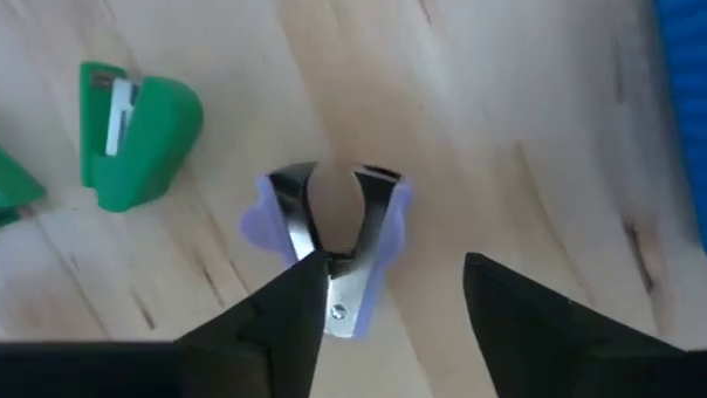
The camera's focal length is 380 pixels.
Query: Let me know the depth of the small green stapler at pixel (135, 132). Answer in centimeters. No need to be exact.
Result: Depth: 10 cm.
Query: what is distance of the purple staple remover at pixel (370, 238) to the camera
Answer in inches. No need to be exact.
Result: The camera is 4 in from the purple staple remover at pixel (370, 238).
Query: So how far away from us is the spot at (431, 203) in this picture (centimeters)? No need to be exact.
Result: Maybe 12 cm.
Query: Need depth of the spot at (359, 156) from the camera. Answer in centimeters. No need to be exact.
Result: About 12 cm.
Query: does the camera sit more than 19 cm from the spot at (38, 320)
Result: No.
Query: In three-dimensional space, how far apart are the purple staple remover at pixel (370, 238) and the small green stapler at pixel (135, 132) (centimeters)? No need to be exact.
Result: Somewhere around 7 cm.
